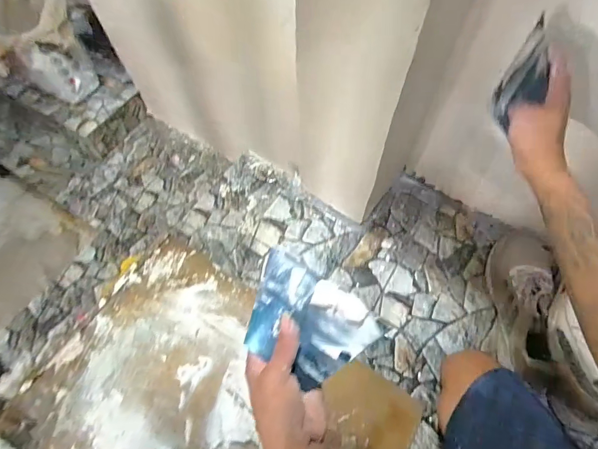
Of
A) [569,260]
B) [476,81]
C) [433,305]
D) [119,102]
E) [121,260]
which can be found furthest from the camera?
[119,102]

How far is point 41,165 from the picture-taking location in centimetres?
144.1

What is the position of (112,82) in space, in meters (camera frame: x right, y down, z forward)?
(-0.681, -0.529, 1.391)

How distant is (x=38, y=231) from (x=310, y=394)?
1680 millimetres

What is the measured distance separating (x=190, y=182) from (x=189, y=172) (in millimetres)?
45

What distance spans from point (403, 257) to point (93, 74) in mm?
1280

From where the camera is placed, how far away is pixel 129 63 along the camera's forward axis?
1238mm

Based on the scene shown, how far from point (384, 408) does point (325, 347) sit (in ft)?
1.24

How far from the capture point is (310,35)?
0.48 meters

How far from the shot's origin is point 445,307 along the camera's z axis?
28.91 inches

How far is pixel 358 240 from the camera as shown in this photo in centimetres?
80.1

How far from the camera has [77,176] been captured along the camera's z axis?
1.43 meters

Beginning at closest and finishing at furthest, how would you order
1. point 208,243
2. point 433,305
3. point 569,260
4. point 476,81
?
point 569,260
point 476,81
point 433,305
point 208,243

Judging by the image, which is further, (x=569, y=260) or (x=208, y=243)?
(x=208, y=243)

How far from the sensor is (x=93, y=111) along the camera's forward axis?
4.542 feet

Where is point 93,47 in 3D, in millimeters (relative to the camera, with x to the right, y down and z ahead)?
(-728, -638, 1342)

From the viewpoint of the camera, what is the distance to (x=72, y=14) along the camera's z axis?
118.2 cm

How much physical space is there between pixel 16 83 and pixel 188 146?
575mm

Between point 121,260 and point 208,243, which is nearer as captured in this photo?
point 208,243

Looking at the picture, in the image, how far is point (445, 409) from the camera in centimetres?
57.1

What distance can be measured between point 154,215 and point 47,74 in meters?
0.54

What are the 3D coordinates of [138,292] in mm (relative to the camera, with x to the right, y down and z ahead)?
(-312, 130, 780)

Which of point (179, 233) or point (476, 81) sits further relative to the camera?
point (179, 233)
